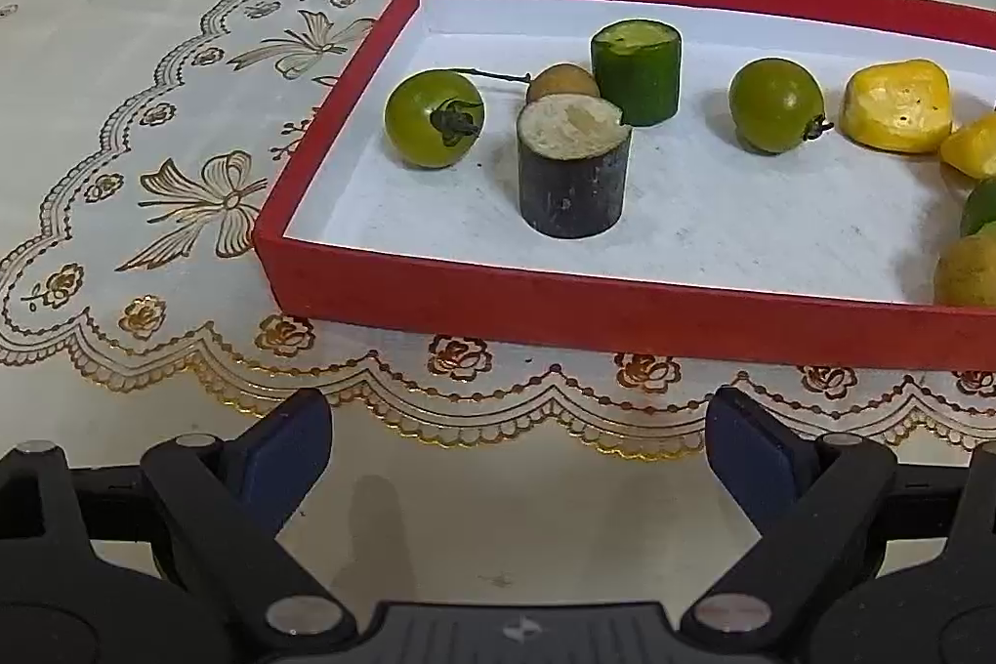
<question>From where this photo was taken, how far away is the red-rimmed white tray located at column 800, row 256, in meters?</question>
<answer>approximately 0.225 m</answer>
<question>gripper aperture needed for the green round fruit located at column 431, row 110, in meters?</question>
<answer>approximately 0.033 m</answer>
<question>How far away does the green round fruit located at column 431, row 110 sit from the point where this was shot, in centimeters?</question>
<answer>approximately 24.0 cm</answer>
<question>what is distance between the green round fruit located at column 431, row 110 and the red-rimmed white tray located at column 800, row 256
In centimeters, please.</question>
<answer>approximately 13.0 cm</answer>
